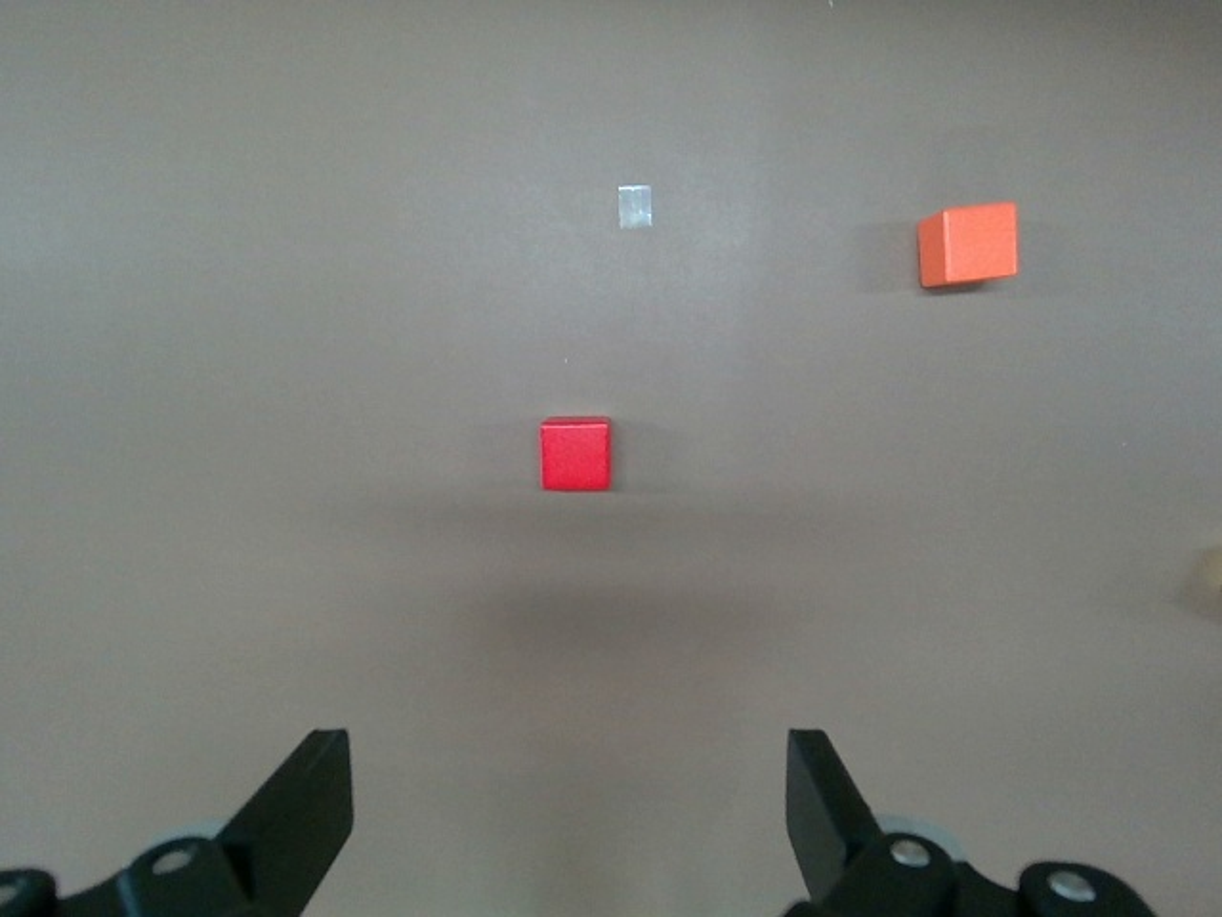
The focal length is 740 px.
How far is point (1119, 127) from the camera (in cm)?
53.3
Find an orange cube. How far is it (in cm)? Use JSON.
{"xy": [969, 247], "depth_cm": 51.0}
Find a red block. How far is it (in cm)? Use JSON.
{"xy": [575, 457], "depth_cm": 53.6}
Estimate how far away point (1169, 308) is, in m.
0.553
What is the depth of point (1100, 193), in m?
0.541
